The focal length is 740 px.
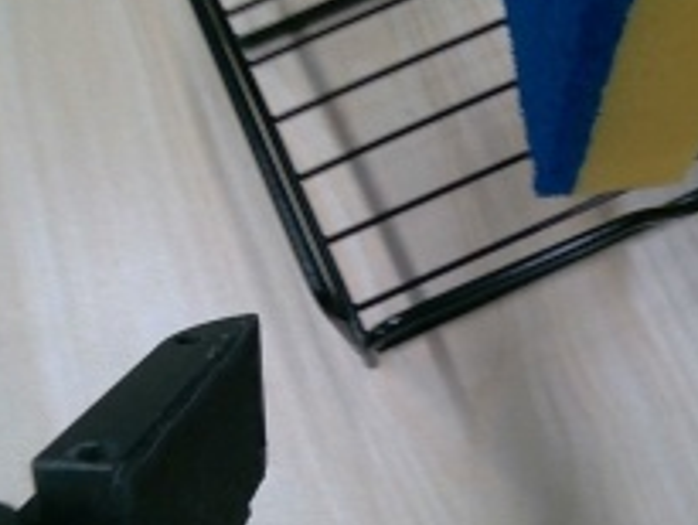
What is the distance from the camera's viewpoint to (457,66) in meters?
0.221

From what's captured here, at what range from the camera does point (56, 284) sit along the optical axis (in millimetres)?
223

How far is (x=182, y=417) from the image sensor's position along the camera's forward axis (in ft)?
0.251

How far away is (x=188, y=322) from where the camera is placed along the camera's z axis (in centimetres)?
20.9

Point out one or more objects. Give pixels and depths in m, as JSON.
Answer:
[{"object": "sponge", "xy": [638, 32], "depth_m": 0.109}, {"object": "rack", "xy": [301, 97], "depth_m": 0.229}]

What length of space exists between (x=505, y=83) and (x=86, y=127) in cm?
12.7

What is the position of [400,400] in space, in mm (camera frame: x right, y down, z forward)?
(14, 35, 189)

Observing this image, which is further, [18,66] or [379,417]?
[18,66]

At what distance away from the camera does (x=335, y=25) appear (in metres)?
0.236

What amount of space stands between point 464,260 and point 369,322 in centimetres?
3.0

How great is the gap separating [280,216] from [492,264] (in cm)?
6.1

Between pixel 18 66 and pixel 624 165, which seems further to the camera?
pixel 18 66

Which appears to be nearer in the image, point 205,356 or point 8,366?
point 205,356

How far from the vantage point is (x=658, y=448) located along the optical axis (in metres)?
0.170

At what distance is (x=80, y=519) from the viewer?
6.7 centimetres

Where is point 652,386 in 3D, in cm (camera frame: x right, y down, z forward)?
(7.6, 3.1, 17.6)

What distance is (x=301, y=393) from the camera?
195 mm
